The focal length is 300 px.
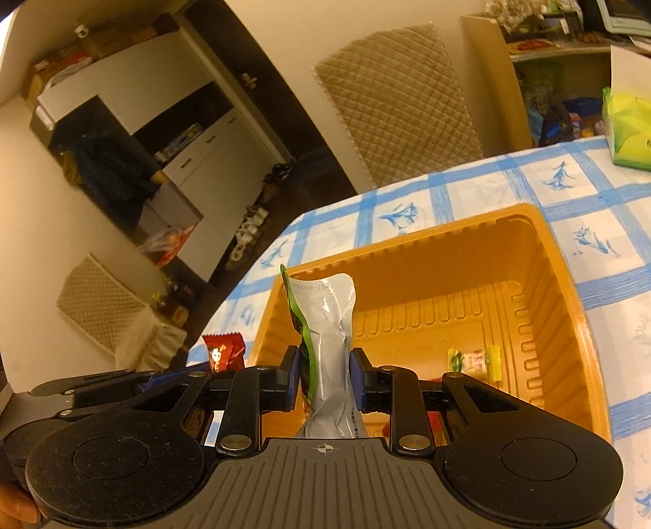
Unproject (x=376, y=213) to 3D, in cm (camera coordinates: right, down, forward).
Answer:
(7.5, -9.9, 42.8)

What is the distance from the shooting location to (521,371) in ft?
0.648

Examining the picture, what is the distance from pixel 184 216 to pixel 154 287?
1.920ft

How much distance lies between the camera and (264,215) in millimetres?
2500

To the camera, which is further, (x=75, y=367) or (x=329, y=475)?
(x=75, y=367)

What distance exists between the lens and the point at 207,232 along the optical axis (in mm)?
2170

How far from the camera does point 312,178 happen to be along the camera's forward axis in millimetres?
2610

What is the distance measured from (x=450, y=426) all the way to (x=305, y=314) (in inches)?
3.20

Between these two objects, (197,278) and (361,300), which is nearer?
(361,300)

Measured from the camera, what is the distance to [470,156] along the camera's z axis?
898 millimetres

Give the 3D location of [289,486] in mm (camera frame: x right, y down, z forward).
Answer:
(-6, 36, 45)

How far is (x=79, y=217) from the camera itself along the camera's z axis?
153.8cm

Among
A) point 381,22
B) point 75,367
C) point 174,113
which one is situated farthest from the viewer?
point 174,113

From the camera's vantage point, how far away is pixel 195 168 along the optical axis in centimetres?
210.2

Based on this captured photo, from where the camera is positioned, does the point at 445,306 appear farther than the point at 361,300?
No

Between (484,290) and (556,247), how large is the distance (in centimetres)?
9.4

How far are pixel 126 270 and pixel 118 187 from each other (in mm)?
591

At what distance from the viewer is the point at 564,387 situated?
144mm

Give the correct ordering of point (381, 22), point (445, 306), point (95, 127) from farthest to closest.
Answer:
point (95, 127) → point (381, 22) → point (445, 306)

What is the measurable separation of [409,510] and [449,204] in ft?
1.251

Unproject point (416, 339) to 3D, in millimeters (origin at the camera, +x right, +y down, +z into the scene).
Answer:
(85, 53, 272)

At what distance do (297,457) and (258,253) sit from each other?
2227 mm

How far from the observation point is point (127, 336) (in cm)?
157.7
